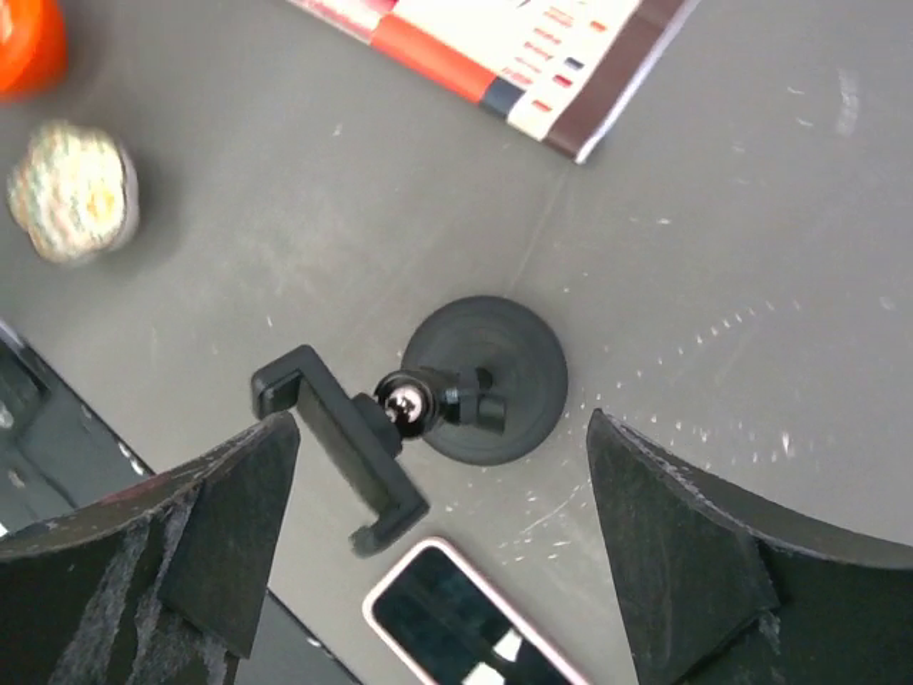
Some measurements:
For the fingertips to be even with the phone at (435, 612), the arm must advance 2 cm.
